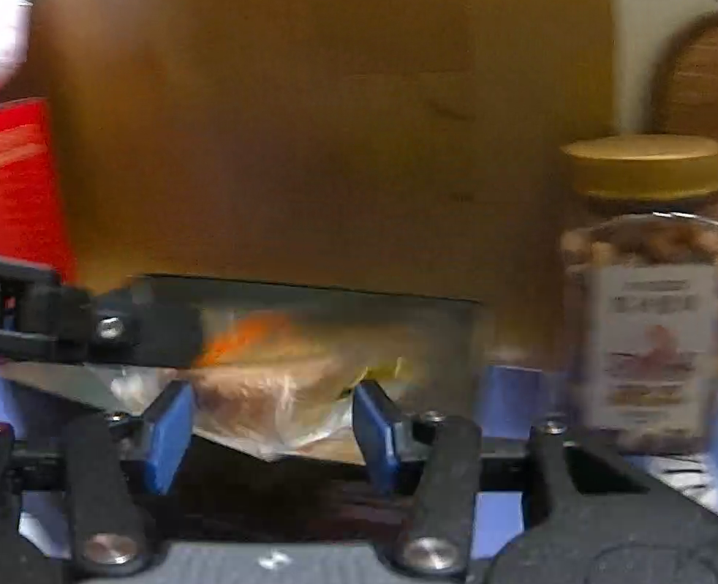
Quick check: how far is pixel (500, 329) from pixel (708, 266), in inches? 6.9
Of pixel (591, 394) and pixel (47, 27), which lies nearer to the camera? pixel (591, 394)
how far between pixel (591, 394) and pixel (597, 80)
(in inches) 6.9
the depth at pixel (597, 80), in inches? 11.1
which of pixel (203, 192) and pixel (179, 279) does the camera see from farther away pixel (203, 192)
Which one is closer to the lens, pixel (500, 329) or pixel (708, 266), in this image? pixel (708, 266)
